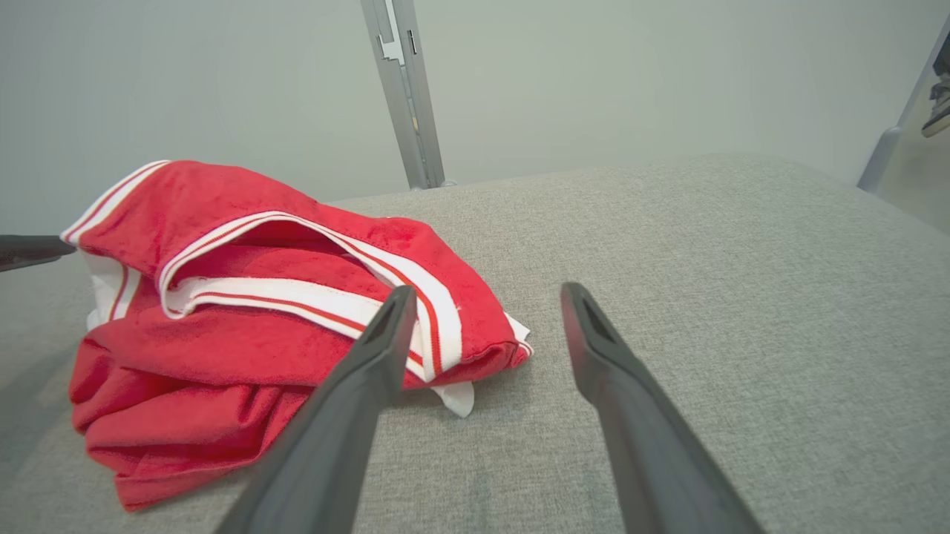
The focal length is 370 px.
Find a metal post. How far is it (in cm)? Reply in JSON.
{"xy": [404, 97], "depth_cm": 63.6}
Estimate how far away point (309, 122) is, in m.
0.646
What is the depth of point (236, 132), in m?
0.648
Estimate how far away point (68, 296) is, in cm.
31.7
